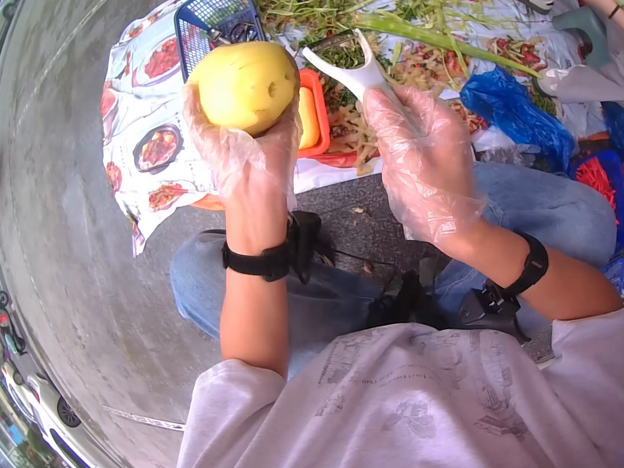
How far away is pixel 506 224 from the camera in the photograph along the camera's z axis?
29.9 cm

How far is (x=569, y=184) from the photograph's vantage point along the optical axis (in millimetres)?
243

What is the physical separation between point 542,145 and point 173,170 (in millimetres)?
1133

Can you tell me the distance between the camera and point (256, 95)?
8.22 inches

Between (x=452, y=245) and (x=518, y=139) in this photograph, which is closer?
(x=452, y=245)

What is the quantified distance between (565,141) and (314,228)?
72.4 cm

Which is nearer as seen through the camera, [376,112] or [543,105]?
[376,112]

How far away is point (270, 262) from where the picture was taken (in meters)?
0.27

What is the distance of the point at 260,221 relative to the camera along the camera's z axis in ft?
0.82

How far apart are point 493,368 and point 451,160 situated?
21.8 centimetres

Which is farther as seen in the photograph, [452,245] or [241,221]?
[241,221]

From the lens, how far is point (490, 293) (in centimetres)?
21.7

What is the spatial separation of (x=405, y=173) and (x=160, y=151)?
91.0 centimetres

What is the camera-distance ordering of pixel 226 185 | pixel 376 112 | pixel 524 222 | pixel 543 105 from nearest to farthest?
pixel 376 112
pixel 226 185
pixel 524 222
pixel 543 105

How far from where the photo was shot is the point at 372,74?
189mm

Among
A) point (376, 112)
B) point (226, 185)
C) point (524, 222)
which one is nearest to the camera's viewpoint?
point (376, 112)

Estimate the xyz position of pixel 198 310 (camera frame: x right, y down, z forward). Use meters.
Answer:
(-0.151, 0.099, 0.335)

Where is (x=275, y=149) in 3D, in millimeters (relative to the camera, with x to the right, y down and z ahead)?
(-34, -76, 243)

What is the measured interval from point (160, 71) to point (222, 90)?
0.83 m

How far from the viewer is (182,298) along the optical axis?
1.089 feet

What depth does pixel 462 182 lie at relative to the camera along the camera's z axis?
0.572ft

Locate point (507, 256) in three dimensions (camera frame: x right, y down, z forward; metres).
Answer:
(0.157, 0.018, 0.184)

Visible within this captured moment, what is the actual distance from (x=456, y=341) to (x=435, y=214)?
9.33 inches
